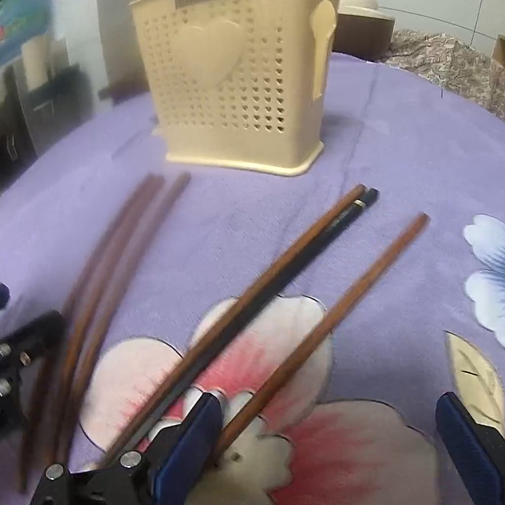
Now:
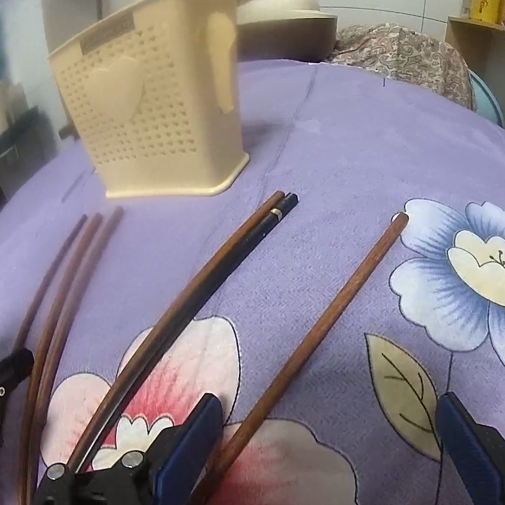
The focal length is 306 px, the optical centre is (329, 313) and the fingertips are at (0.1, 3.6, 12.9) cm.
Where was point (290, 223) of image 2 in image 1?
[372, 218]
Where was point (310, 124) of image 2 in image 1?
[379, 125]
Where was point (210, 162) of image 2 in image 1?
[295, 144]
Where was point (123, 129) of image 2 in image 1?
[205, 93]
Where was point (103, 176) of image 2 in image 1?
[168, 138]
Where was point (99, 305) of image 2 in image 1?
[163, 270]
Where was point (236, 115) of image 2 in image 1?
[321, 103]
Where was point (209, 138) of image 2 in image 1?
[299, 120]
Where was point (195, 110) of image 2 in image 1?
[292, 89]
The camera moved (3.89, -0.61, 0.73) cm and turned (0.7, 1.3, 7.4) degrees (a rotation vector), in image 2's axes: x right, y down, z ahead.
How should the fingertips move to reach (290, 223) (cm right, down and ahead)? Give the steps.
Same point in image 1: (372, 218)
Lens distortion: small
Corrected for the turn = (372, 218) rotated by (-0.7, -1.3, -7.4) degrees = (353, 218)
Shift in x = 353 − 290 = 63 px
Pixels from centre = 353 − 329 = 24 px
Depth = (focal length × move right − pixels from centre × move ahead) ÷ shift = (306 × 3.89 − 24 × 0.73) ÷ 63 = (1190.34 − 17.52) ÷ 63 = 1172.82 ÷ 63 = 18.6 cm
Right of the camera ≈ -2.4 cm
Down from the camera ≈ -5.7 cm
From the fingertips = (right, down, depth) − fingertips = (-2.4, -5.7, 18.6) − (0.1, 3.6, 12.9) = (-2.5, -9.3, 5.7) cm
Between the fingers? no
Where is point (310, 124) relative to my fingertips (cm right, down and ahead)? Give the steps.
Same point in image 1: (379, 125)
Lens distortion: too large to triangulate
Depth ≈ 26.2 cm
Right of the camera ≈ -1.9 cm
Down from the camera ≈ -18.8 cm
From the fingertips = (right, down, depth) − fingertips = (-1.9, -18.8, 26.2) − (0.1, 3.6, 12.9) = (-2.0, -22.4, 13.3) cm
Between the fingers? no
